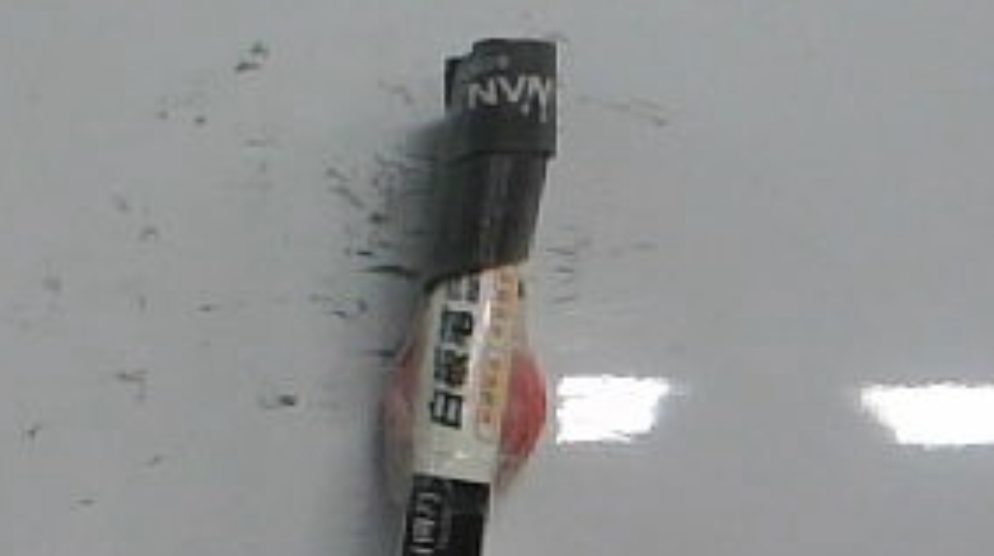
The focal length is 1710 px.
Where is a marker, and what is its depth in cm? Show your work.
Position in the image: (495, 148)
Edge pixels: (421, 330), (519, 342)
Size in pixels = √((519 − 421)² + (342 − 330)²) = 99 px
Real size ≈ 1.8 cm
Depth = focal length × real size ÷ size in pixels = 1710 × 1.8 ÷ 99 = 31.1 cm
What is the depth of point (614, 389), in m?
0.329
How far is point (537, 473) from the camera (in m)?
0.329
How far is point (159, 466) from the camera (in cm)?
33.0
